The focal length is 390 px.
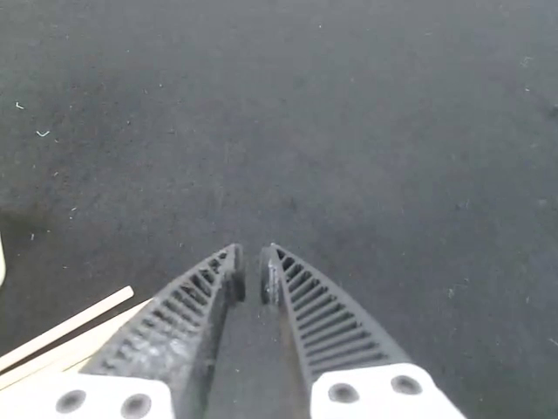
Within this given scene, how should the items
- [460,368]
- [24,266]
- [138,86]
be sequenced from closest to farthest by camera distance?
1. [460,368]
2. [24,266]
3. [138,86]

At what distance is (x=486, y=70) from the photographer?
0.256 meters

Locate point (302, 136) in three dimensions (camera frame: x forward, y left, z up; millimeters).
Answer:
(242, -17, 41)

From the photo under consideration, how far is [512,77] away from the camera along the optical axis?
0.253m

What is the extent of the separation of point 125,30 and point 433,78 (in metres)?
0.222

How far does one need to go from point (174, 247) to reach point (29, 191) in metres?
0.099

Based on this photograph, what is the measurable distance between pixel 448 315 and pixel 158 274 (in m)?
0.145

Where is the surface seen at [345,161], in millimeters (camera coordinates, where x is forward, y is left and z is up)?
(231, -42, 25)

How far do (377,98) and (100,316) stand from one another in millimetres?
203

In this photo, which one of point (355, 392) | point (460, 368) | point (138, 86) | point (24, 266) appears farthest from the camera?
point (138, 86)

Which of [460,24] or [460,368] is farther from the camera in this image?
[460,24]

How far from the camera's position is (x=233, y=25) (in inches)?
11.43

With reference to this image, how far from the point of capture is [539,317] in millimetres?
186

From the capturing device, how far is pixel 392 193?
0.220 meters

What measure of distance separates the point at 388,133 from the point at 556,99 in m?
0.107

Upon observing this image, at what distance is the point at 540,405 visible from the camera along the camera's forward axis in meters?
0.170

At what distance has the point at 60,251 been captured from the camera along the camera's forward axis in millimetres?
217

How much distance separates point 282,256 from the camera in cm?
13.3

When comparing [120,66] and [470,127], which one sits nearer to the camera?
[470,127]

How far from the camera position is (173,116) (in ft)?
0.837

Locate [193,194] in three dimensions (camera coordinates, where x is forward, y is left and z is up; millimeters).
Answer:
(228, 46, 6)

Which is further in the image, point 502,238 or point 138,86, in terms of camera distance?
point 138,86

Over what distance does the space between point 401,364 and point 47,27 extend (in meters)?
0.342
